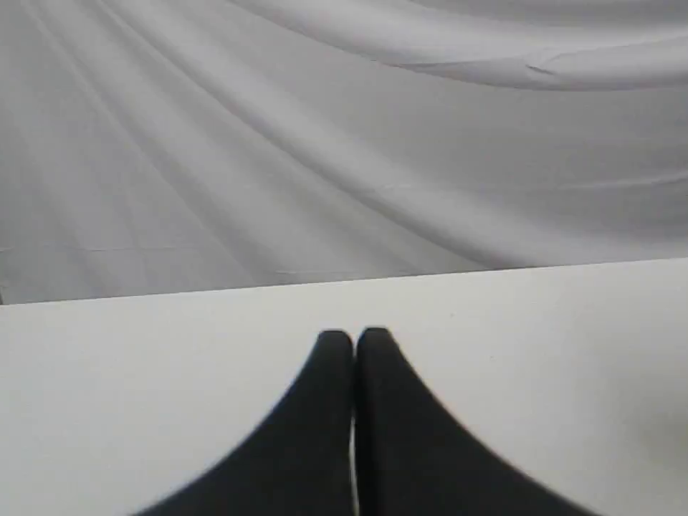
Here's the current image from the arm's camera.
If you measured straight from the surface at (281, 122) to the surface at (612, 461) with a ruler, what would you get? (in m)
0.872
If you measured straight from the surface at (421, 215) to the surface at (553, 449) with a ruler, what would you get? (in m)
0.802
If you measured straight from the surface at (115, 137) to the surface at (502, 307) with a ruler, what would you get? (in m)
0.829
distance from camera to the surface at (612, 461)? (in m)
0.425
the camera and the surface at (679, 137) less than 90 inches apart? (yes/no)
Yes
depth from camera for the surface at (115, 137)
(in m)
1.169
